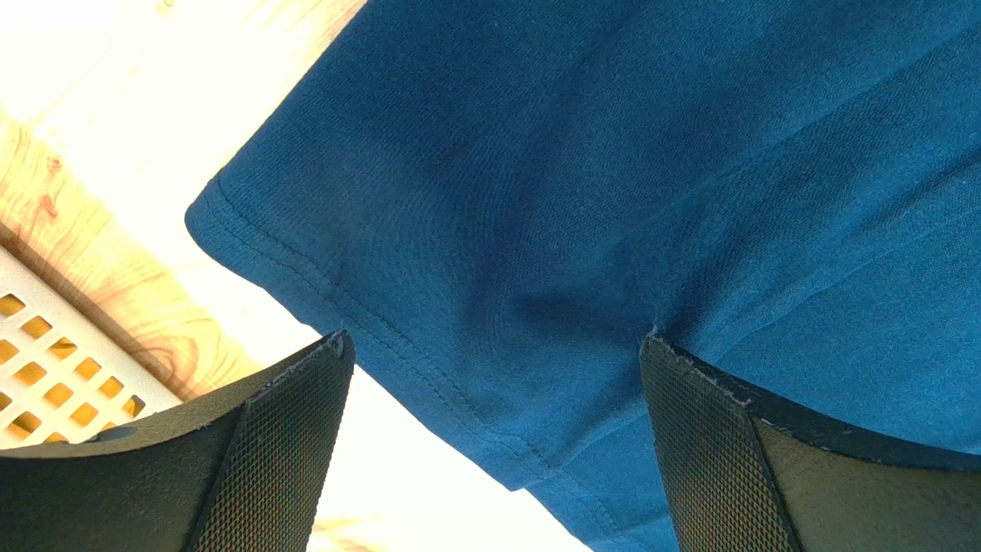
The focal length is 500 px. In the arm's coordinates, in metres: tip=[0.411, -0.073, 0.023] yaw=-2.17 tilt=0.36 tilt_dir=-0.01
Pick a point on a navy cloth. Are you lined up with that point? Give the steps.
Navy cloth: at (546, 177)
Going straight down, the gripper lands at: (496, 341)
Error right in the image ≈ 0.012 m
Error up in the image ≈ 0.052 m
Image right, in the arm's axes = (cos(yaw), sin(yaw)) = (cos(-2.17), sin(-2.17)) = (-0.564, -0.826)
Image up, in the arm's axes = (-sin(yaw), cos(yaw)) = (0.826, -0.564)
Move = error right × image right + error up × image up = 0.012 × (-0.564, -0.826) + 0.052 × (0.826, -0.564) = (0.036, -0.039) m
Goal = tip + move = (0.411, -0.073) + (0.036, -0.039) = (0.447, -0.112) m
Distance to move = √(0.036² + (-0.039)²) = 0.053 m
Lined up (within 0.02 m)? 0.053 ≥ 0.02, so no
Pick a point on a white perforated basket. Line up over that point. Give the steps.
White perforated basket: at (77, 389)
Going straight down, the gripper lands at: (496, 341)
Error right in the image ≈ -0.144 m
Error up in the image ≈ -0.030 m
Image right, in the arm's axes = (cos(yaw), sin(yaw)) = (cos(-2.17), sin(-2.17)) = (-0.564, -0.826)
Image up, in the arm's axes = (-sin(yaw), cos(yaw)) = (0.826, -0.564)
Move = error right × image right + error up × image up = -0.144 × (-0.564, -0.826) + (-0.030) × (0.826, -0.564) = (0.056, 0.136) m
Goal = tip + move = (0.411, -0.073) + (0.056, 0.136) = (0.467, 0.063) m
Distance to move = √(0.056² + 0.136²) = 0.147 m
Lined up to begin with (within 0.02 m)? 0.147 ≥ 0.02, so no
